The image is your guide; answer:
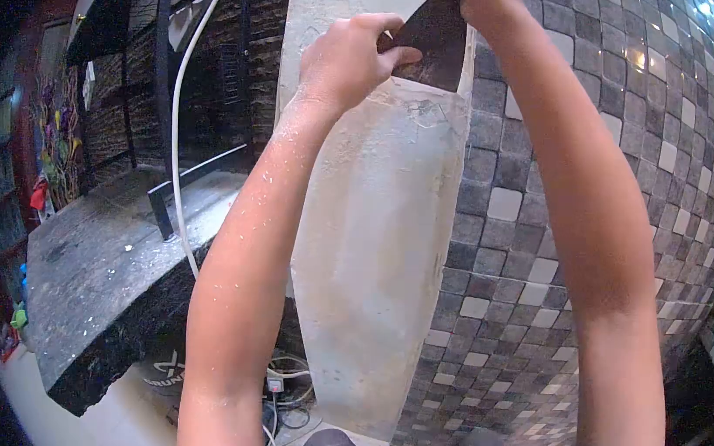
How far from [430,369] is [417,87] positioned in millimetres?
482

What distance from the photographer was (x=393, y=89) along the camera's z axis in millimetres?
293

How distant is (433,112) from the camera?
289mm

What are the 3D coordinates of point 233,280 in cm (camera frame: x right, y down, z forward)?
(-8.2, 3.7, 16.0)

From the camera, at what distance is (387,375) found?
1.676ft

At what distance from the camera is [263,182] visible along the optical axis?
0.173m

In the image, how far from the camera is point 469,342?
0.386 metres

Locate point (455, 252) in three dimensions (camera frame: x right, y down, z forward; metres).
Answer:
(0.130, 0.039, 0.336)

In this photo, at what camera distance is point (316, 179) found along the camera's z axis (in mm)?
378

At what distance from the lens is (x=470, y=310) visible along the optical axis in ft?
1.182

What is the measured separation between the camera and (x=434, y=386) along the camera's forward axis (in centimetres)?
46.8

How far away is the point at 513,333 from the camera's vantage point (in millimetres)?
348

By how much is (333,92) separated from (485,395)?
0.593 meters

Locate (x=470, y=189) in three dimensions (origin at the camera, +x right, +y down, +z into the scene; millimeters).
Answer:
(135, -40, 297)

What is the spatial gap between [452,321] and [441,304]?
1.48 inches
